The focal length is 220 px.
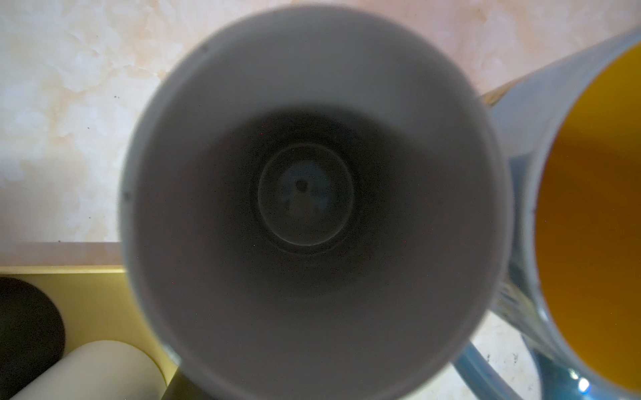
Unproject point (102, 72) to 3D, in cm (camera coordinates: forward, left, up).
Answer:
(15.3, 14.2, 7.5)

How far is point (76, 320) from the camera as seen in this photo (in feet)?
0.524

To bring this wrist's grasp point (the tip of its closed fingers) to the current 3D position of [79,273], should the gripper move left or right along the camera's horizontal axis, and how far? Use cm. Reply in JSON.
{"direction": "left", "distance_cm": 16.1}

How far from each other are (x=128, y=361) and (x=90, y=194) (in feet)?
0.362

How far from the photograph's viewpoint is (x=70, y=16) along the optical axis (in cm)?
14.9

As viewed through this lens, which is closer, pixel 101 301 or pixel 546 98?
pixel 546 98

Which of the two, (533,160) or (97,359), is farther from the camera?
(97,359)

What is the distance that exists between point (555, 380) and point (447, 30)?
185 millimetres

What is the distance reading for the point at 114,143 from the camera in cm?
15.6

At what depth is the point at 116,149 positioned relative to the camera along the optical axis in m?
0.156

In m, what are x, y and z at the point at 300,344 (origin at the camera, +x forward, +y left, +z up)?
(0.063, 0.003, -0.040)

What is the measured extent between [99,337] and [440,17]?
0.324 metres

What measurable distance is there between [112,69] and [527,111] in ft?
0.723

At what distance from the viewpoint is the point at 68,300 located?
0.158 metres

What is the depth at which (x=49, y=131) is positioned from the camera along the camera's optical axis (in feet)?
0.505

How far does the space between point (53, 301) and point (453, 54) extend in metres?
0.327

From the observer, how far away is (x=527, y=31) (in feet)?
0.527

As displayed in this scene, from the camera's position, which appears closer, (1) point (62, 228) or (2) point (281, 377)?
(2) point (281, 377)

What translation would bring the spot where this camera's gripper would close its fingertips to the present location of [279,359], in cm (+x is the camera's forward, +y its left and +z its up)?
(-3.9, 0.7, 1.1)

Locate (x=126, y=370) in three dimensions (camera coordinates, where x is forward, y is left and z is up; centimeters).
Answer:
(14.6, 12.0, -11.1)

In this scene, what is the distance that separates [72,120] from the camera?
6.06 inches

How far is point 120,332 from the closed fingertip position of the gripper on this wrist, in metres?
0.159

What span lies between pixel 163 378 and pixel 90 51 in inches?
8.75

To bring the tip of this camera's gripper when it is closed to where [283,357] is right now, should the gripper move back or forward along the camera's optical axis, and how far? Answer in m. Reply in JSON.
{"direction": "back", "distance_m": 0.038}

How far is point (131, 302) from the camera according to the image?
0.526 feet
